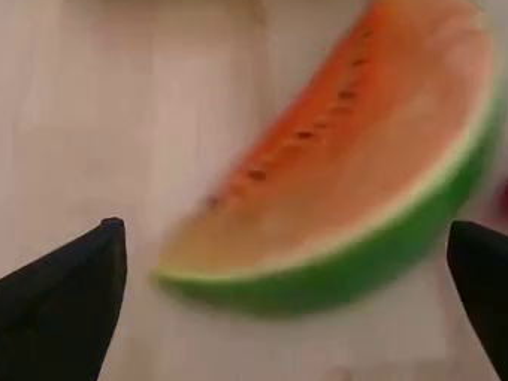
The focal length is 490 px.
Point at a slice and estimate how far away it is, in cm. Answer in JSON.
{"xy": [351, 168], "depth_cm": 13.6}
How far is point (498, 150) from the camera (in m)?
0.174
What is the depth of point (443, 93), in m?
0.139
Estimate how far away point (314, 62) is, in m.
0.190
